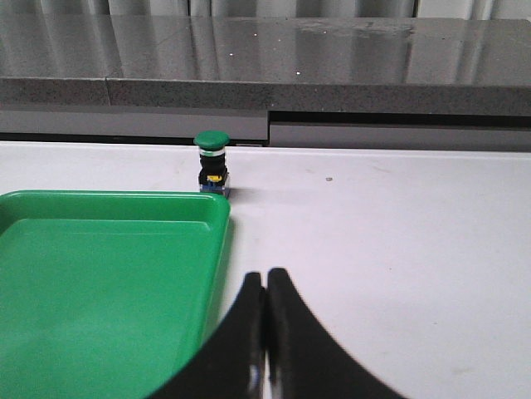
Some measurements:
Q1. In the image, is the green button at [211, 140] up or down from the green tray at [108, 273]?
A1. up

Q2. The green tray at [108, 273] stays where it is. Does the green button at [211, 140] need to be moved left or right to reach it?
A2. left

